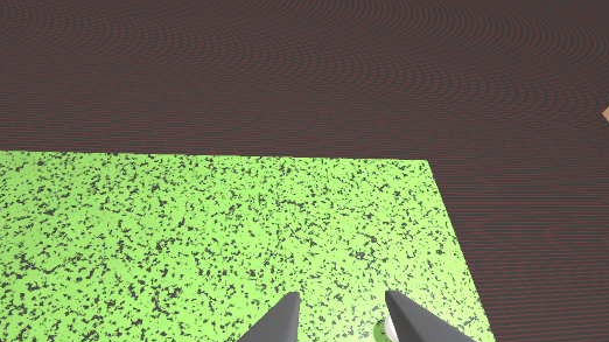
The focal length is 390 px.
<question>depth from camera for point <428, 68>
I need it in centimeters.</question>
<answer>I'd say 256.3 cm.</answer>
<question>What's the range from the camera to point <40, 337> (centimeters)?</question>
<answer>Roughly 44.4 cm.</answer>
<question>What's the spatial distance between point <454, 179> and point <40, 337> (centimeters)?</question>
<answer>It comes to 184.3 cm.</answer>
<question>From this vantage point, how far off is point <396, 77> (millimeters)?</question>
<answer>About 2443 mm.</answer>
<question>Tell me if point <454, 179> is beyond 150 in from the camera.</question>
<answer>No.</answer>
